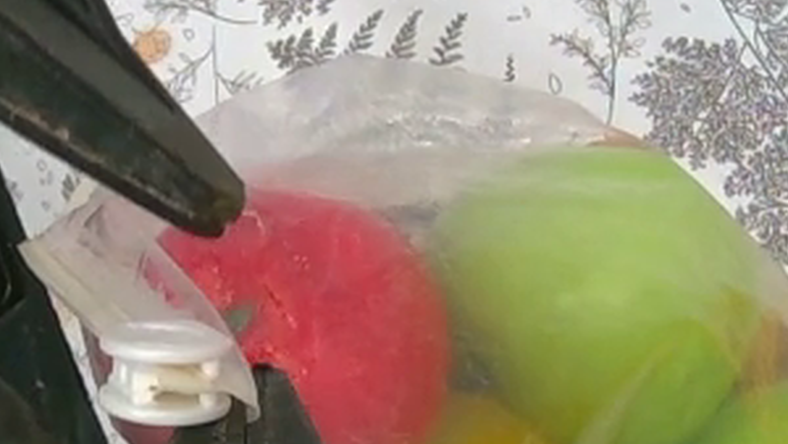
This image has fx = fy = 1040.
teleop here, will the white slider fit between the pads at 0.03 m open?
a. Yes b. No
a. Yes
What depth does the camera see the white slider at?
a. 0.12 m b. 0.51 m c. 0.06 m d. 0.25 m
a. 0.12 m
